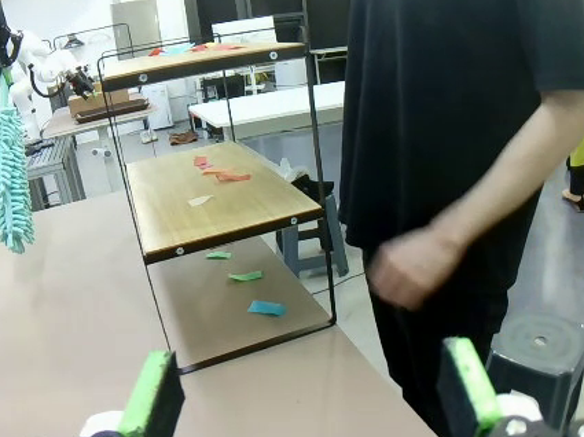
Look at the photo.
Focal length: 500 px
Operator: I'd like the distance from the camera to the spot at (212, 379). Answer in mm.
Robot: 538 mm
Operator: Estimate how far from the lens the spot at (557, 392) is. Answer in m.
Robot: 1.008 m
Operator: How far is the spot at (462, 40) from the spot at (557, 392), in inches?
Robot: 34.9 in
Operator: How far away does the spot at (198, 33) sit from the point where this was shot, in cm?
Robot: 644.0 cm
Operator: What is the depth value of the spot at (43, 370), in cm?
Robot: 57.2 cm
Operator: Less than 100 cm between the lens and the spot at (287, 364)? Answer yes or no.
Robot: yes
